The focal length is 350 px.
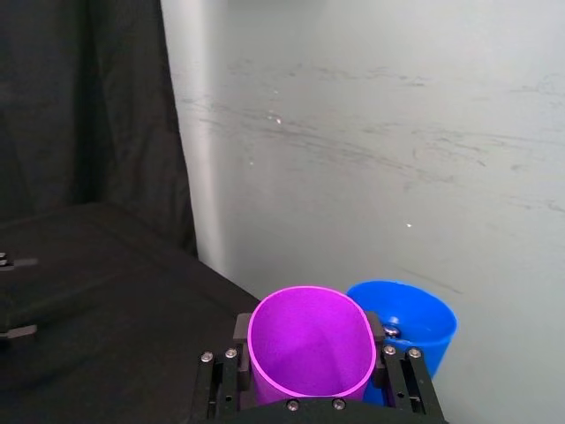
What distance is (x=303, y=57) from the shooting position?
663mm

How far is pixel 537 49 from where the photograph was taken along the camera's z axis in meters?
0.43

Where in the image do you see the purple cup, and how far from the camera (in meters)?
(310, 340), 0.169 meters

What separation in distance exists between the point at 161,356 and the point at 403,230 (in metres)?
0.45

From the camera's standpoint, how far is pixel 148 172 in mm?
866

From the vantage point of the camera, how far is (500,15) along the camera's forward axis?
1.458 ft

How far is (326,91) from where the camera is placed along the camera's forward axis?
0.65 meters

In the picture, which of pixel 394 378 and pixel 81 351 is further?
pixel 81 351

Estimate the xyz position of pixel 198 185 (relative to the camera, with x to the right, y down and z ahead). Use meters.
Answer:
(-0.250, -0.079, 1.039)

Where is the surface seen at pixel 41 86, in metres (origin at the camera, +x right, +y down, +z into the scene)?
(-0.454, -0.239, 0.651)

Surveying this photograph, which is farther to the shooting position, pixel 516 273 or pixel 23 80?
pixel 23 80

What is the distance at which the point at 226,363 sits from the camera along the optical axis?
5.38 inches

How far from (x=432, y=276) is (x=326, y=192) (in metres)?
0.26

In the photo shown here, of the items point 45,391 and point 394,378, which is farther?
point 45,391

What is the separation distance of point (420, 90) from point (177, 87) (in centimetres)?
67.7

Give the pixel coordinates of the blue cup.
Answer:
(416, 321)

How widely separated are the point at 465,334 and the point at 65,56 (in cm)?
89.9

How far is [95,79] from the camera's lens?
0.72 m

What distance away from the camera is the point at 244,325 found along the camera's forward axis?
0.15m
